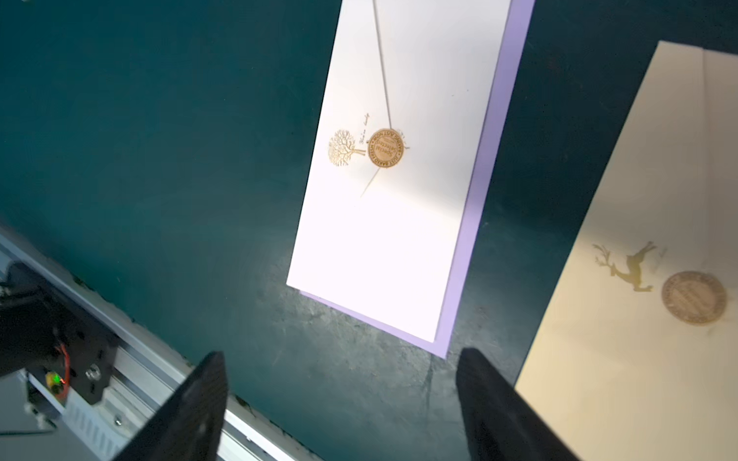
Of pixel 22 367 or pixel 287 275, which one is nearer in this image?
pixel 287 275

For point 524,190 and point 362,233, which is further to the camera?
point 362,233

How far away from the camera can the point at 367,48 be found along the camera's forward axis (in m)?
0.23

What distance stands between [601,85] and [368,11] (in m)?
0.15

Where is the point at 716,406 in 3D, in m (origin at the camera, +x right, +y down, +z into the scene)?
(0.171, 0.080, 0.197)

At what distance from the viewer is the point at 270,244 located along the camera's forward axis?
26.4cm

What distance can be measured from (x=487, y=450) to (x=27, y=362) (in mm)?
436

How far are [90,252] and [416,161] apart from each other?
35.6 cm

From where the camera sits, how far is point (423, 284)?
231 millimetres

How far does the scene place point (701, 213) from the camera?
0.19 meters

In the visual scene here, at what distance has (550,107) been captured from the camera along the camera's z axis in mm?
203

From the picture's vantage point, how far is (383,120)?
0.23 m

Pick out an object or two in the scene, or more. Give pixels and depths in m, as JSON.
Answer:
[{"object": "lilac sheet", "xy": [492, 140], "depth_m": 0.212}, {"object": "round gold seal", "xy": [386, 147], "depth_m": 0.230}]

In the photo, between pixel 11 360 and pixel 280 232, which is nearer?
pixel 280 232

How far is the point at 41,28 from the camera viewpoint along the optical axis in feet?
1.11

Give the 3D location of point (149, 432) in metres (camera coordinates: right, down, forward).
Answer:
(-0.045, 0.038, 0.068)

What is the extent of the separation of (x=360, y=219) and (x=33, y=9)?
49.5cm

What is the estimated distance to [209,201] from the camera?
279 mm
